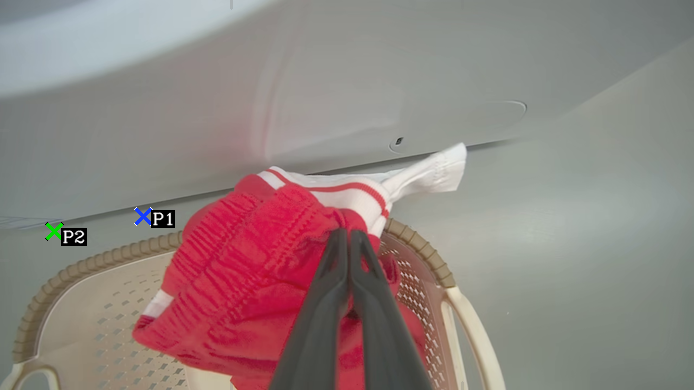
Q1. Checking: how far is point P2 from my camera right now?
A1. 23.7 centimeters.

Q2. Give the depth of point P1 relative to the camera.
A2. 24.7 centimeters.

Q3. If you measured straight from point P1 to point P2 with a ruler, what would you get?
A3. 8.7 centimeters.

